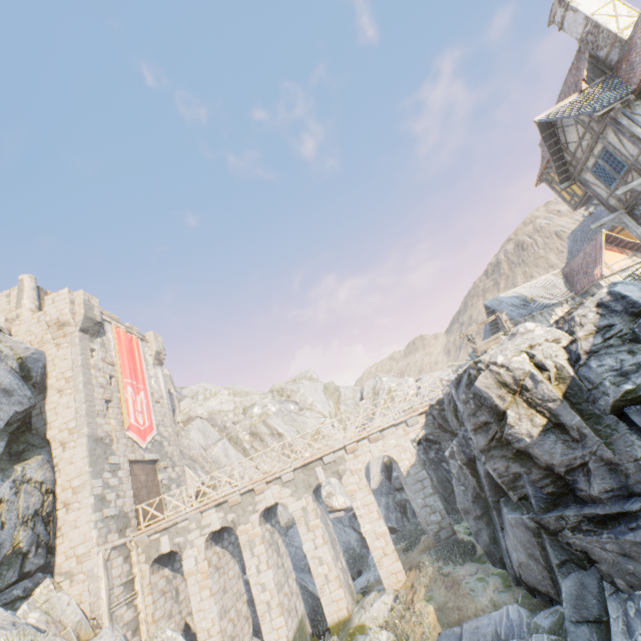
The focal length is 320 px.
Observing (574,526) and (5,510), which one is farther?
(5,510)

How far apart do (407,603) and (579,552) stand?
8300 mm

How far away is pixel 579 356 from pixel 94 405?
22302 mm

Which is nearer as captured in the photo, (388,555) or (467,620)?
(467,620)

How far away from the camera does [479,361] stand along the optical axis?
1047cm

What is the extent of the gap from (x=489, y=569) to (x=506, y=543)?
2404 millimetres

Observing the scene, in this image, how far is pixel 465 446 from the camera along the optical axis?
12.8m

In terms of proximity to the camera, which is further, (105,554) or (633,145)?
(105,554)

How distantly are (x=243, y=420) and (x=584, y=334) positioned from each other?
108ft

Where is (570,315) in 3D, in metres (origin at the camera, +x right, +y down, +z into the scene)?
(7.32, -0.13, 9.39)

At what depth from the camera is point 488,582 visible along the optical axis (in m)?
11.5

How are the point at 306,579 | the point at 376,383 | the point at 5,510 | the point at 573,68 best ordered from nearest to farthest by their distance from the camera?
the point at 5,510, the point at 573,68, the point at 306,579, the point at 376,383

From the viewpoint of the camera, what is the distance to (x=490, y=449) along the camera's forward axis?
35.1ft

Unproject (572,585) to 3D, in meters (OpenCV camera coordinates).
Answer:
(6.53, 6.86, 8.30)

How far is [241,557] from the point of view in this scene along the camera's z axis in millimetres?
21984

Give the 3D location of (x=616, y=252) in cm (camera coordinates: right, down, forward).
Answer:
(2231, -510, 2416)

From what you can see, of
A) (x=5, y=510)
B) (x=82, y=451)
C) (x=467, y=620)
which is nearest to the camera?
(x=467, y=620)

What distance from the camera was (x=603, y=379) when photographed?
7.55m

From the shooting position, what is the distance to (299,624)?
646 inches

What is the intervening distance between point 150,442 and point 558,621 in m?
22.3

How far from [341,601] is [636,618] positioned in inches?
464

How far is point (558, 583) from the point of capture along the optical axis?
886 cm

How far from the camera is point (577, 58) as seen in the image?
1733 cm
